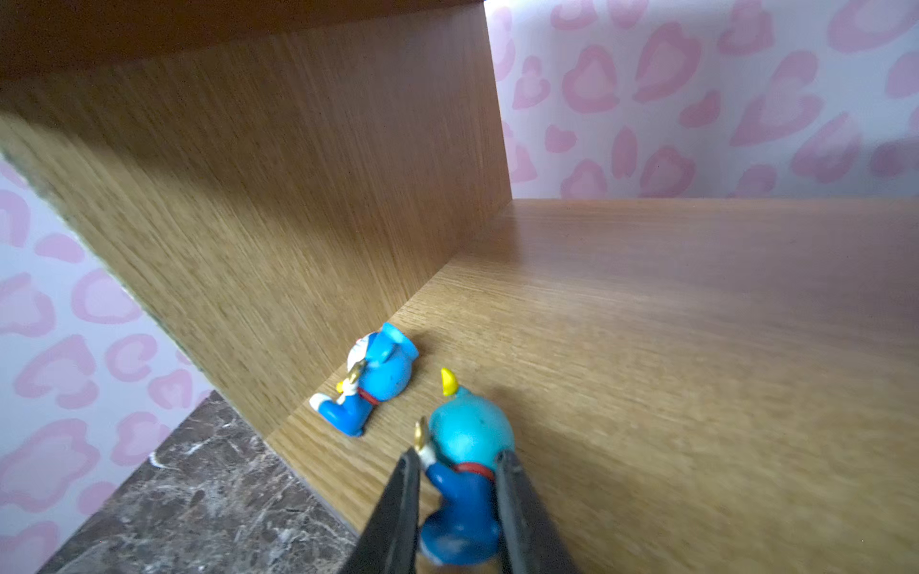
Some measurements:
To line the gripper up with the teal-headed blue toy @ <467, 433>, it should move 0.003 m right and 0.011 m up.
